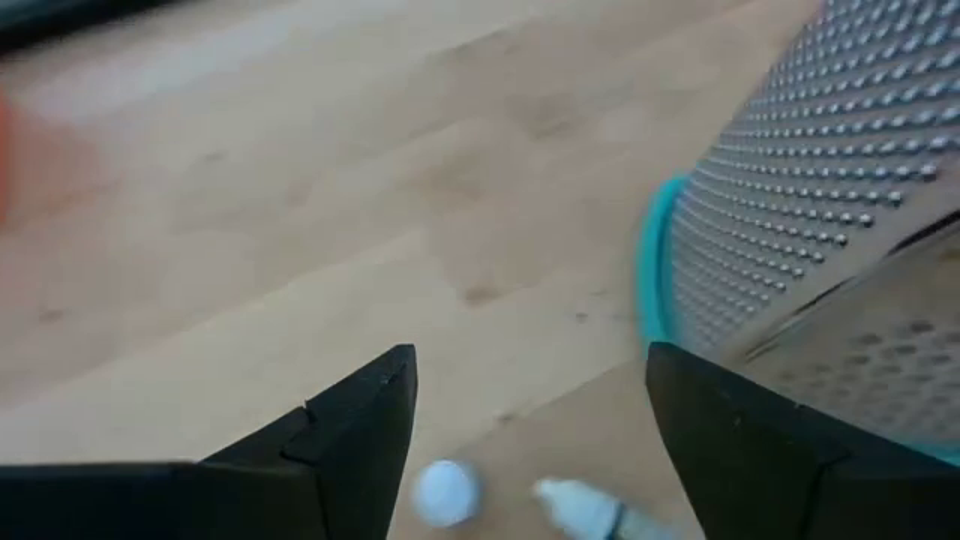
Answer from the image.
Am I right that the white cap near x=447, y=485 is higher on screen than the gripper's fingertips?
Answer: No.
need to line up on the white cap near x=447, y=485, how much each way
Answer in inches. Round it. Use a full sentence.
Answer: To face the white cap near x=447, y=485 head-on, the hand should translate 1 inch left and 2 inches down.
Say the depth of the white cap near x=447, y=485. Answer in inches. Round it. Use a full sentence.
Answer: Relative to the camera, the white cap near x=447, y=485 sits at a depth of 6 inches.
